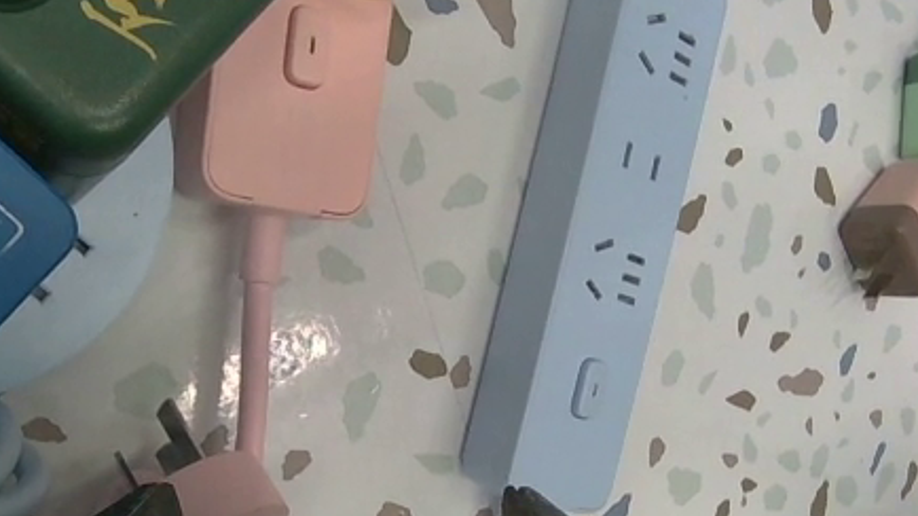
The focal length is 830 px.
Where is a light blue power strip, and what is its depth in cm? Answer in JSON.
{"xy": [561, 377], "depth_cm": 24.5}
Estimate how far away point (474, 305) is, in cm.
25.9
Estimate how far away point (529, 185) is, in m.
0.260
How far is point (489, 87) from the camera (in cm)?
25.1
